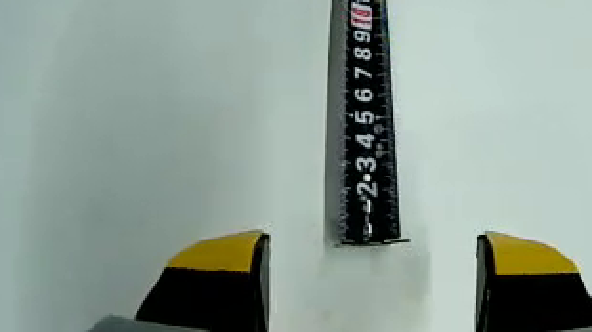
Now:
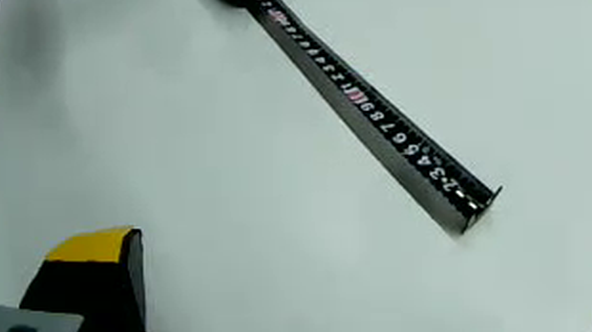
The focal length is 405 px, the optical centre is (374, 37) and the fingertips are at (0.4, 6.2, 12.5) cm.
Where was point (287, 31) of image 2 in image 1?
out of view
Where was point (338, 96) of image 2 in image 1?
[342, 4]
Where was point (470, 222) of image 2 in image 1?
[351, 242]
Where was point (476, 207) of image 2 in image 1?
[370, 235]
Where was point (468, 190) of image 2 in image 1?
[378, 211]
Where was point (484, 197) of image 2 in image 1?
[386, 233]
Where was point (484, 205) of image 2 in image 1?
[380, 240]
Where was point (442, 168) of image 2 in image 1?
[375, 163]
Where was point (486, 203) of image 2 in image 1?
[384, 240]
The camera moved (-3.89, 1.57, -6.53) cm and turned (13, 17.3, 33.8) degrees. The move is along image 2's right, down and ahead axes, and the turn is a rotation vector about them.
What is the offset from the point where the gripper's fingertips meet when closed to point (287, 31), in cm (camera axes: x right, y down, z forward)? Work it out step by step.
Same point in image 1: out of view, so can't triangulate
Estimated depth ≈ 28.8 cm
Right of the camera = (x - centre x) · depth / focal length = (287 - 374) · 28.8 / 405 = -6.2 cm
Down from the camera = (y - centre y) · depth / focal length = (31 - 37) · 28.8 / 405 = -0.4 cm
Offset = (right, down, depth) - fingertips = (-6.2, -0.4, 28.8) - (0.4, 6.2, 12.5) = (-6.6, -6.6, 16.3) cm
Is that point where the fingertips would close? no
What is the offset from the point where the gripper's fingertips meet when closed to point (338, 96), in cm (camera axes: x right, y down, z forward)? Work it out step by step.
Same point in image 1: (342, 4)
Lens distortion: small
With the camera's turn undone = (342, 4) rotated by (-13, -17.3, -33.8) degrees = (231, 156)
Parallax in x = 231 - 338 = -107 px
Pixels from centre = 231 - 374 = -143 px
Depth = (focal length · move right - pixels from centre · move ahead) / parallax = (405 · (-3.89) - (-143) · (-6.53)) / (-107) = (-1575.45 - 933.79) / (-107) = -2509.24 / (-107) = 23.5 cm
Right of the camera = (x - centre x) · depth / focal length = (338 - 374) · 23.5 / 405 = -2.1 cm
Down from the camera = (y - centre y) · depth / focal length = (96 - 37) · 23.5 / 405 = 3.4 cm
Offset = (right, down, depth) - fingertips = (-2.1, 3.4, 23.5) - (0.4, 6.2, 12.5) = (-2.5, -2.8, 11.0) cm
Is that point where the fingertips would close? no
